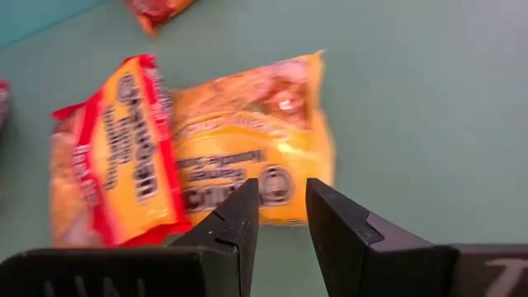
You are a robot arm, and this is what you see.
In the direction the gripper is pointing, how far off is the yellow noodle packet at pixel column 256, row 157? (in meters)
About 0.057 meters, forward only.
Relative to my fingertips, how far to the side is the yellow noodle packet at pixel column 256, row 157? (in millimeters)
For the yellow noodle packet at pixel column 256, row 157: 15 millimeters left.
